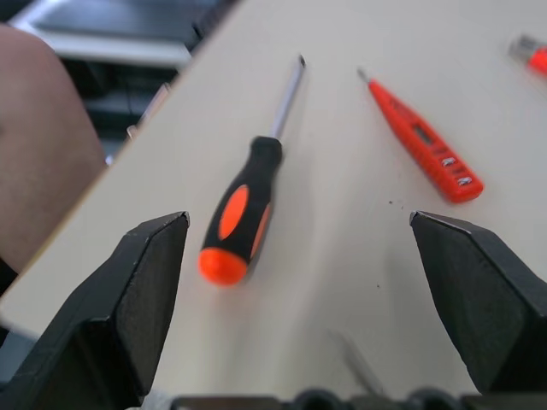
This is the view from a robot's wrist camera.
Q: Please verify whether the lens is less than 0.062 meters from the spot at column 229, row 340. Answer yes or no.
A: no
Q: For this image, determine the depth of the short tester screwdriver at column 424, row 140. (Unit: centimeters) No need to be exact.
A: 19 centimeters
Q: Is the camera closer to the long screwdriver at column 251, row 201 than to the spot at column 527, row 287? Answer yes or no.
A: no
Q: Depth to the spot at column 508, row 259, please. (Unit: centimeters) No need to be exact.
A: 7 centimeters
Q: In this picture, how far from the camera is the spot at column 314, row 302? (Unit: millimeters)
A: 150 millimeters
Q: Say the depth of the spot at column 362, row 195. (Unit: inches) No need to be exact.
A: 7 inches
